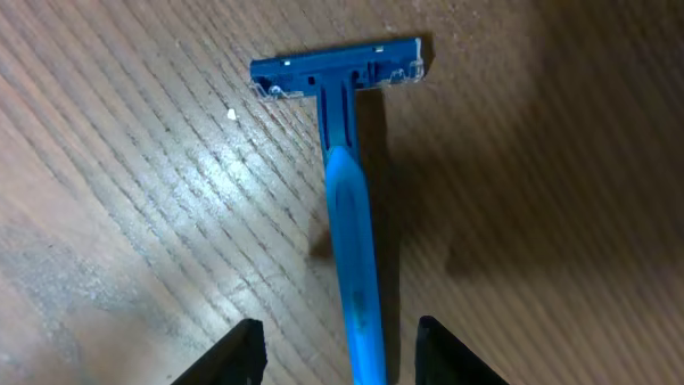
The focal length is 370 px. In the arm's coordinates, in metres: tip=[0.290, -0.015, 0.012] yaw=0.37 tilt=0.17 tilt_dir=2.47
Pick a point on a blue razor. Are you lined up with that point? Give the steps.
Blue razor: pixel (322, 74)
Where the gripper would land: (334, 283)
Offset right in the picture ~ -0.004 m
Offset up in the picture ~ 0.065 m
Picture right, in the arm's axes = (cos(yaw), sin(yaw)) = (cos(0.37), sin(0.37)) = (0.932, 0.362)
Picture up, in the arm's axes = (-sin(yaw), cos(yaw)) = (-0.362, 0.932)
Move = offset right * picture right + offset up * picture up = -0.004 * (0.932, 0.362) + 0.065 * (-0.362, 0.932) = (-0.027, 0.059) m
New position = tip + move = (0.290, -0.015) + (-0.027, 0.059) = (0.263, 0.044) m
Length of the move = sqrt((-0.027)**2 + 0.059**2) = 0.065 m
Lined up (within 0.02 m)? 0.065 >= 0.02, so no
